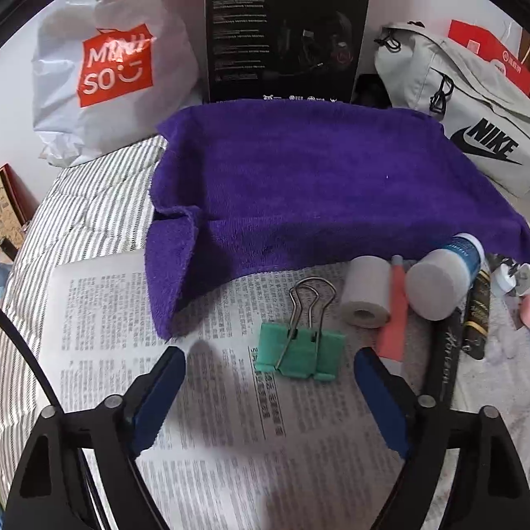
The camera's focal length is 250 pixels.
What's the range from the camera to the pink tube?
Its depth is about 127mm.
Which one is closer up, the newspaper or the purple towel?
That would be the newspaper.
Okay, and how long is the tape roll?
It comes to about 40mm.
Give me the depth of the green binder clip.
116mm.
